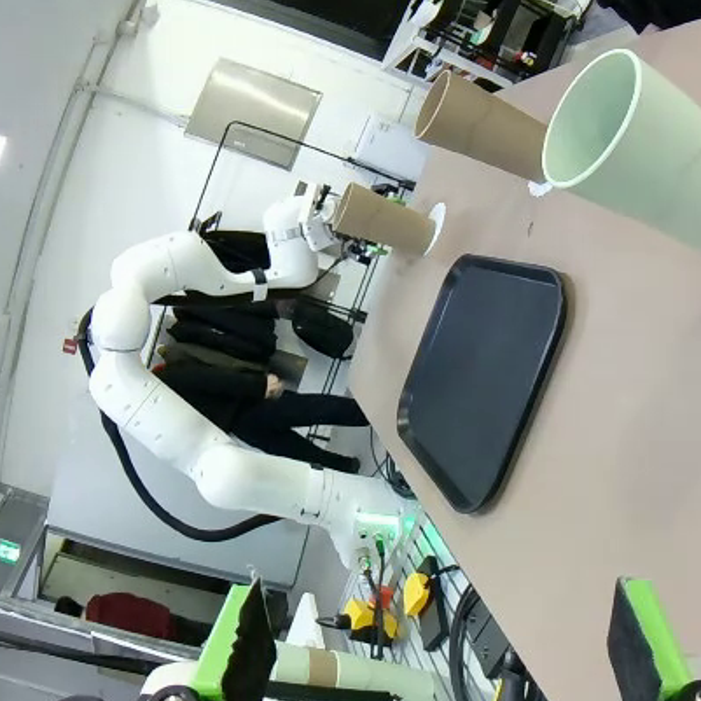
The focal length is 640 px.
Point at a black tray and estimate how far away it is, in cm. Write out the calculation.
Pixel: (478, 376)
Edge pixels: (437, 484), (519, 265)
Apparent size = √((519 - 437)² + (484 - 265)²) = 234 px
Real size ≈ 26.3 cm
Depth = focal length × real size / apparent size = 640 × 26.3 / 234 = 71.9 cm
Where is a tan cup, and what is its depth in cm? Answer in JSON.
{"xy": [462, 119], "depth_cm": 61.3}
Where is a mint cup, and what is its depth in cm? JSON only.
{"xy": [633, 145], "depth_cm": 27.6}
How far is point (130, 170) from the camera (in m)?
3.788
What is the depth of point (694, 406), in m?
0.399
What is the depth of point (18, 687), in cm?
264.7
